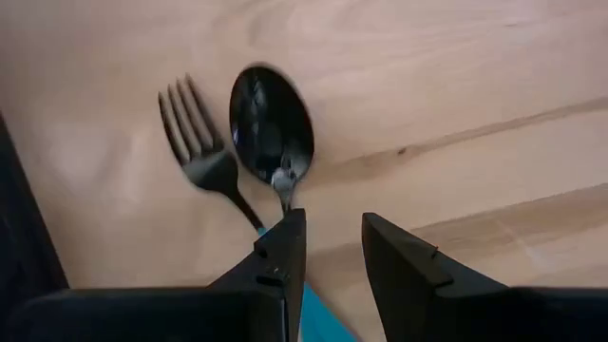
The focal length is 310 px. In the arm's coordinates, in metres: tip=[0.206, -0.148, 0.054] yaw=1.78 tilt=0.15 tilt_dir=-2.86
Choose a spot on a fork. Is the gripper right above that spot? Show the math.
Fork: at (199, 151)
Going straight down, the gripper lands at: (326, 187)
Gap right in the picture: about -0.062 m
Gap up in the picture: about 0.022 m
Picture right, in the arm's axes = (cos(yaw), sin(yaw)) = (cos(1.78), sin(1.78)) = (-0.208, 0.978)
Picture up, in the arm's axes = (-sin(yaw), cos(yaw)) = (-0.978, -0.208)
Move = gap right * picture right + gap up * picture up = -0.062 * (-0.208, 0.978) + 0.022 * (-0.978, -0.208) = (-0.009, -0.065) m
Goal = tip + move = (0.206, -0.148) + (-0.009, -0.065) = (0.197, -0.213) m
Distance to move = sqrt((-0.009)^2 + (-0.065)^2) = 0.066 m
Lined up (within 0.02 m)? 0.066 >= 0.02, so no
